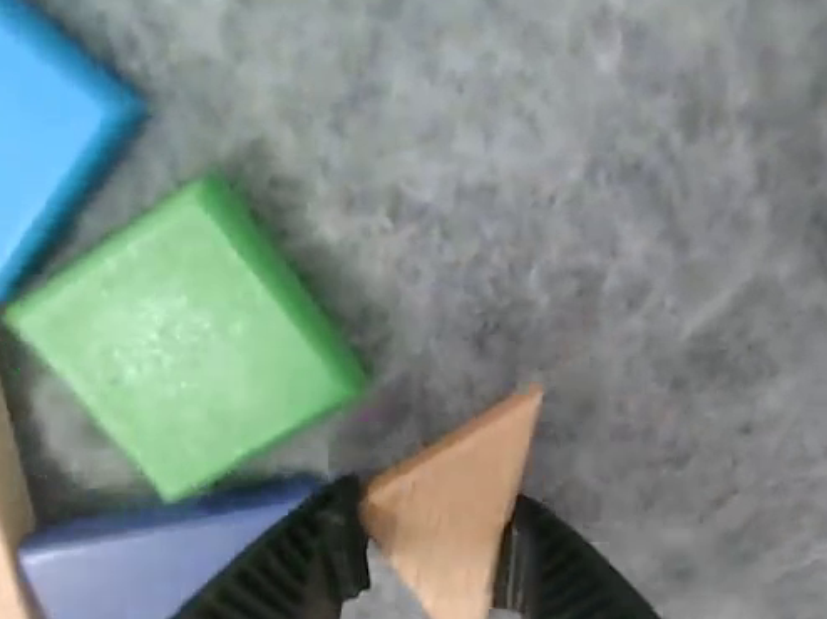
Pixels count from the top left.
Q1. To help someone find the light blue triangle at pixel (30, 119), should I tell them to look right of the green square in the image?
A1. no

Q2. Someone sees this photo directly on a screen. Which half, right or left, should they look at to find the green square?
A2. left

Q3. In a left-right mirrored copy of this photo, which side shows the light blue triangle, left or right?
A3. right

